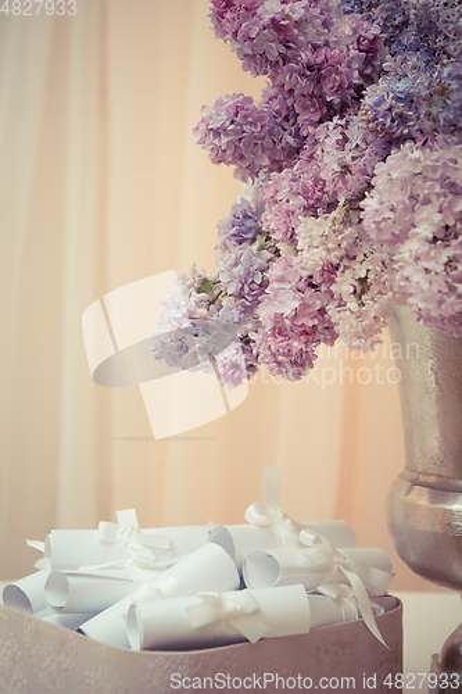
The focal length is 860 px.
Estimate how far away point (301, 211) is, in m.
0.82
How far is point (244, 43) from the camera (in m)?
0.82
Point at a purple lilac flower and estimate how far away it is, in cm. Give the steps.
Pixel: (321, 176)
Endpoints: (265, 229), (368, 132)
Size in the image = √((368 − 265)² + (229 − 132)²) = 141 px
True size ≈ 13.5 cm
Depth = focal length × true size ÷ size in the image = 860 × 13.5 ÷ 141 = 82.3 cm
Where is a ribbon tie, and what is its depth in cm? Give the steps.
Pixel: (351, 573)
Endpoints: (303, 530), (387, 647)
Size in the image = √((387 − 303)² + (647 − 530)²) = 144 px
True size ≈ 14.6 cm
Depth = focal length × true size ÷ size in the image = 860 × 14.6 ÷ 144 = 87.2 cm
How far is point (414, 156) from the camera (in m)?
0.73
